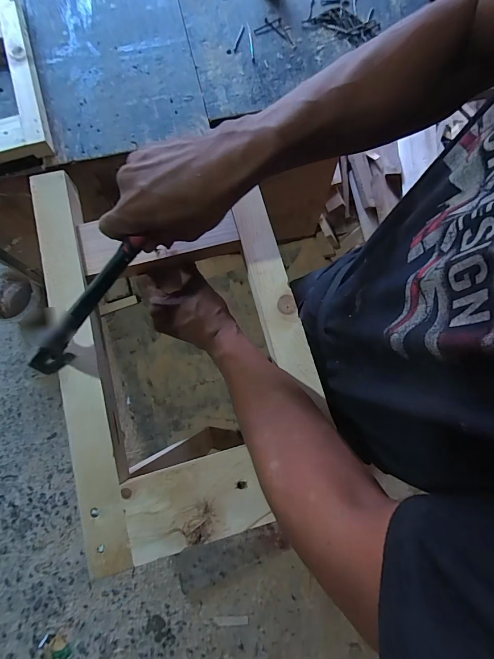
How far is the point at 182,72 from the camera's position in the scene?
0.722 meters

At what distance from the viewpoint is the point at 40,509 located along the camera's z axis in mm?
1174

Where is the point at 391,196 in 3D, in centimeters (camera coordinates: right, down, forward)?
(58.4, -53.8, 132.8)

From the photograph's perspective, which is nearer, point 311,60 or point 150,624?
point 311,60

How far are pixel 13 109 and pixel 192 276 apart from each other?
0.635 meters

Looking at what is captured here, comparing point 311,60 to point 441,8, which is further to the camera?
point 311,60

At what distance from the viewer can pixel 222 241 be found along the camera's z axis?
390 millimetres

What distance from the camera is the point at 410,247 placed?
24.0cm

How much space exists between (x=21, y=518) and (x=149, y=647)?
609mm

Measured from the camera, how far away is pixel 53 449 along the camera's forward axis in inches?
48.76

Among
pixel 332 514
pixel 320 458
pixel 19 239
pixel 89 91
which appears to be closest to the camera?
pixel 332 514

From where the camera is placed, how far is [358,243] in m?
1.383

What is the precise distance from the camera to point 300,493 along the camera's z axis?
218 millimetres

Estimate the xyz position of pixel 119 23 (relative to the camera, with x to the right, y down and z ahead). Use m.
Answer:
(-0.288, -0.693, 0.756)

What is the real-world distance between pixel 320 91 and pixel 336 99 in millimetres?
15

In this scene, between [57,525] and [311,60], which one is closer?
[311,60]

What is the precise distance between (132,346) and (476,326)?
1.326m

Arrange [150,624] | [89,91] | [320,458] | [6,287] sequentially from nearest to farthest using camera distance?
[320,458] < [89,91] < [150,624] < [6,287]

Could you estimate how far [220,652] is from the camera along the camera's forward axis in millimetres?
1068

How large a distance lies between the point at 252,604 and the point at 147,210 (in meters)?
1.343

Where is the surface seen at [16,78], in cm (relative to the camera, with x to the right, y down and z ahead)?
(-45.7, -49.7, 66.3)

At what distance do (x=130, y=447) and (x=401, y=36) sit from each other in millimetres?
1322

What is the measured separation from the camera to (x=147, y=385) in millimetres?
1302
